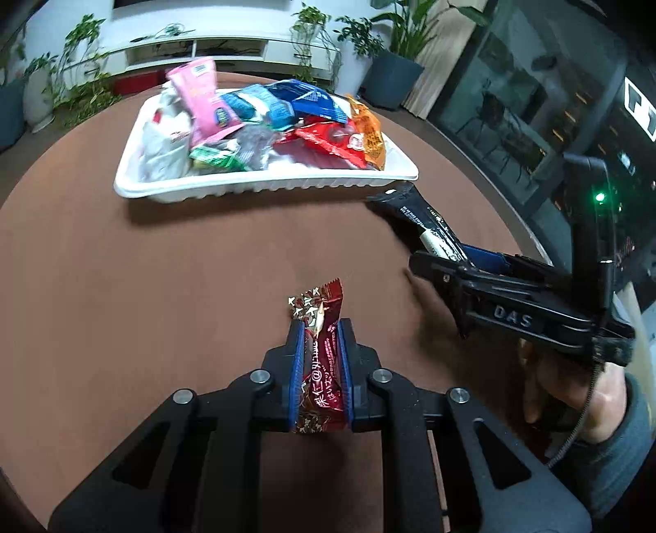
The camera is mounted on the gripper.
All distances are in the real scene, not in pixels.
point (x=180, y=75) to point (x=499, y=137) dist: 3.25m
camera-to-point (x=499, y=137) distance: 2.16m
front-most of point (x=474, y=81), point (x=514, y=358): Point (x=514, y=358)
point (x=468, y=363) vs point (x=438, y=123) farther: Point (x=438, y=123)
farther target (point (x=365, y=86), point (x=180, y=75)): Point (x=365, y=86)
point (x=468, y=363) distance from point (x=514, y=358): 0.08m
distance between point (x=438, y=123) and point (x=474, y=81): 0.79m
